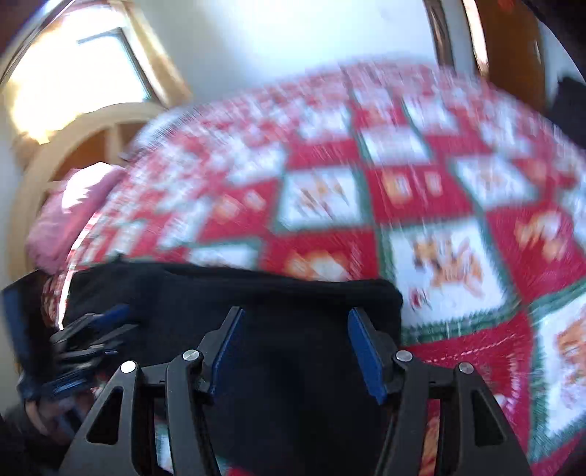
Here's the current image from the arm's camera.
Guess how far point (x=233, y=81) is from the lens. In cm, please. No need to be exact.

181 centimetres.

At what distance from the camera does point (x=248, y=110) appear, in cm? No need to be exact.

65 centimetres, roughly.

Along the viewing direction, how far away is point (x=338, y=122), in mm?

Somewhere near 348 millimetres.

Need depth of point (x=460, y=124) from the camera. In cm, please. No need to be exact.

The camera is 25 centimetres from point (x=460, y=124).

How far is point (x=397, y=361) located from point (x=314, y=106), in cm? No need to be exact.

Close to 52 centimetres.

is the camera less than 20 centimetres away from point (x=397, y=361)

Yes

